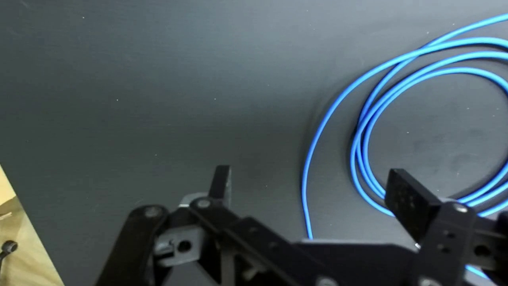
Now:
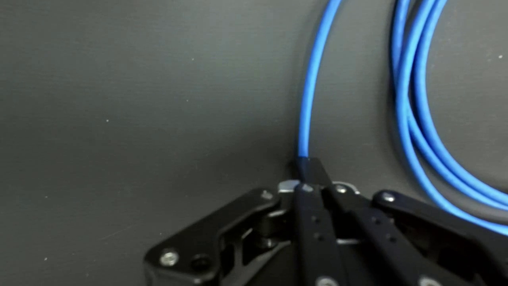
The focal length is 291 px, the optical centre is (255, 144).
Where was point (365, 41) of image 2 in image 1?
[351, 105]
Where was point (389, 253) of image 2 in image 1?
on the gripper
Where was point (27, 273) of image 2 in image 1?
[144, 159]
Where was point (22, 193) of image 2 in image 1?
[158, 120]
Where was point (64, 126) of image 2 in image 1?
[193, 95]
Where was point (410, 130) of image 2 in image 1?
[356, 151]
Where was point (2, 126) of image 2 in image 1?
[162, 84]
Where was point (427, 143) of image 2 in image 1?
[362, 160]
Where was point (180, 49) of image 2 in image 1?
[265, 79]
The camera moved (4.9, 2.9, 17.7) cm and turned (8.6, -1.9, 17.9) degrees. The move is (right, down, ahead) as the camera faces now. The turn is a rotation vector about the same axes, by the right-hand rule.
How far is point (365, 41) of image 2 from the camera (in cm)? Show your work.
In image 1: (351, 105)
Lens distortion: small
Corrected for the turn = (351, 105) rotated by (-8.6, 1.9, -17.9) degrees = (350, 119)
Parallax in y = 119 - 41 = 78 px
Pixels from centre = 119 - 144 = -25 px
Depth = (focal length * move down - pixels from centre * move ahead) / parallax = (291 * 2.9 - (-25) * 17.7) / 78 = (843.9 - (-442.5)) / 78 = 1286.4 / 78 = 16.5 cm
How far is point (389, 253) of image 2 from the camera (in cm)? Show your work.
In image 1: it moves with the camera, so can't triangulate
Depth by eye: about 8.1 cm
